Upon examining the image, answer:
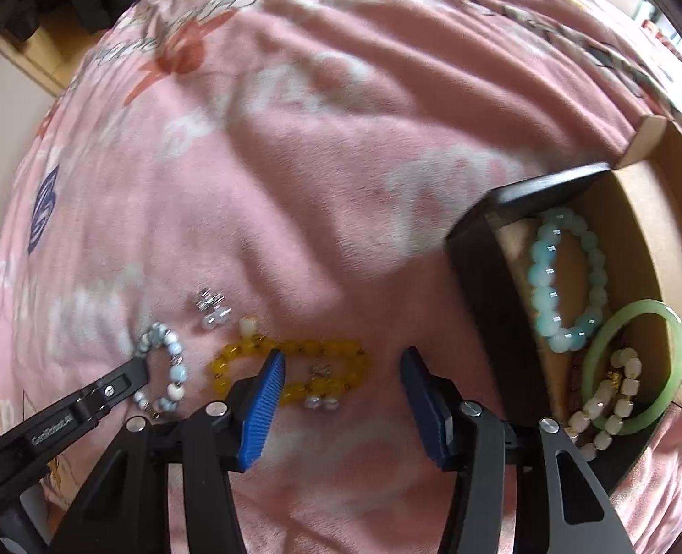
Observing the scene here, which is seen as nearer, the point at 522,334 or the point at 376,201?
the point at 522,334

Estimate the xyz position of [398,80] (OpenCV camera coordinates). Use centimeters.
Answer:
(3.4, -11.5, 13.3)

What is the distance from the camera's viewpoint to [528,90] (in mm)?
111

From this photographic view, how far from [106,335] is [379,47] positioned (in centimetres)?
26.2

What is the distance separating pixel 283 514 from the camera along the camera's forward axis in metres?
0.107

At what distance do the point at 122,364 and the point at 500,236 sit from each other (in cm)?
19.4

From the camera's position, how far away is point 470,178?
11.9cm

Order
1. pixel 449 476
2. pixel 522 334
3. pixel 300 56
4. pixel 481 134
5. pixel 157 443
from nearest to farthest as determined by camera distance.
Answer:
pixel 157 443, pixel 522 334, pixel 449 476, pixel 481 134, pixel 300 56

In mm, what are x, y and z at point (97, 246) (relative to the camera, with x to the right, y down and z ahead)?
(-177, -23, 148)

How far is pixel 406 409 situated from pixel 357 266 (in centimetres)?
6.7

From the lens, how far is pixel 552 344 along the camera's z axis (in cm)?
9.9

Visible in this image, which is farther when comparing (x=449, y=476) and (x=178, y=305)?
(x=178, y=305)

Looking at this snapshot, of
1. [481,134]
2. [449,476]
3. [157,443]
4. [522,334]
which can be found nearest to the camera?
[157,443]

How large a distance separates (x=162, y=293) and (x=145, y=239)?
0.126 feet

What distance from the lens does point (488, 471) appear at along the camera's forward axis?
0.145 ft

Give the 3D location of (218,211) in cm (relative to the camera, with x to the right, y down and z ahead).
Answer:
(-6.5, -3.5, 13.8)

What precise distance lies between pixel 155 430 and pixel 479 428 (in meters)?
0.091

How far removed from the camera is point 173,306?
0.437ft

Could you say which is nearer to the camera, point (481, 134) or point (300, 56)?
point (481, 134)

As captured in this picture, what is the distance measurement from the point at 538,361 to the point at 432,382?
3.6 centimetres

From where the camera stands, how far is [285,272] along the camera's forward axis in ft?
0.422

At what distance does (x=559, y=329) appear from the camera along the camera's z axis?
99mm

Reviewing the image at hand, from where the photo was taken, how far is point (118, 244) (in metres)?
0.144
